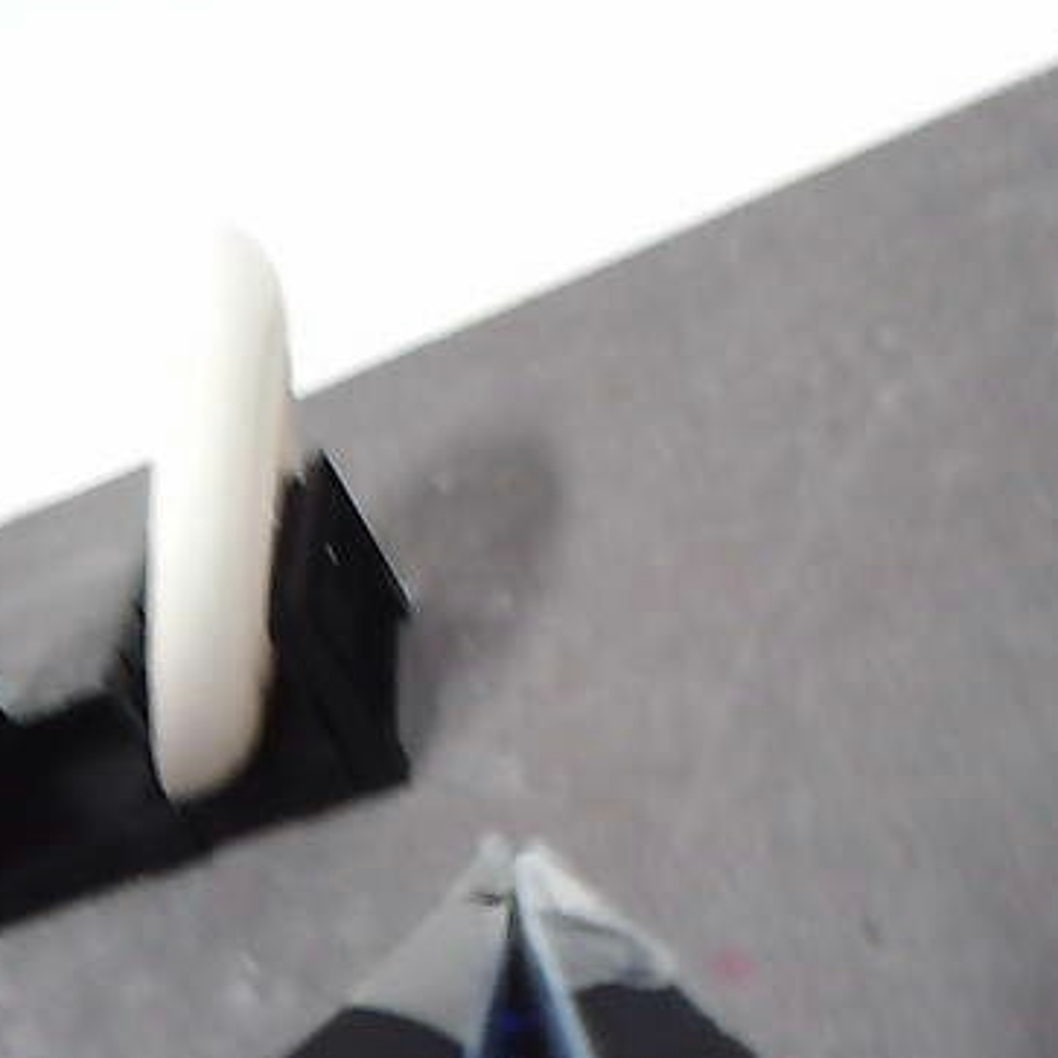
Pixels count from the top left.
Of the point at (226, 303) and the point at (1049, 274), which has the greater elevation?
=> point at (226, 303)
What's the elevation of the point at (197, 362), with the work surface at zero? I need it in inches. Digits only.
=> 6.3
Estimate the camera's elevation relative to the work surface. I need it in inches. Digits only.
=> 10.6
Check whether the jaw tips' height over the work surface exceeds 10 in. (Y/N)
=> N
